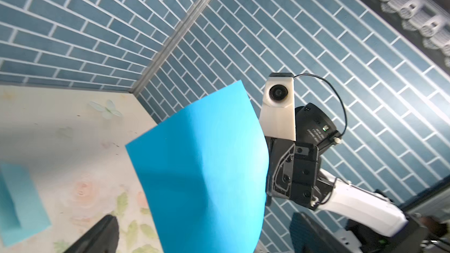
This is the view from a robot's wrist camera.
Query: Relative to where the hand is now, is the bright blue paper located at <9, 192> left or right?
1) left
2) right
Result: 1
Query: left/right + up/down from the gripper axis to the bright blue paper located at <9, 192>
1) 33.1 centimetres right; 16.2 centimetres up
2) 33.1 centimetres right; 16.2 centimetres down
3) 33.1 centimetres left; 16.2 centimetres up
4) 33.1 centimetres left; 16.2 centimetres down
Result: 4
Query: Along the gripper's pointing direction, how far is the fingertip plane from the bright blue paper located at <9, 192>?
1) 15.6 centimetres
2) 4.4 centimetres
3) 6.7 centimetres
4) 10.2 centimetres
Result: 1
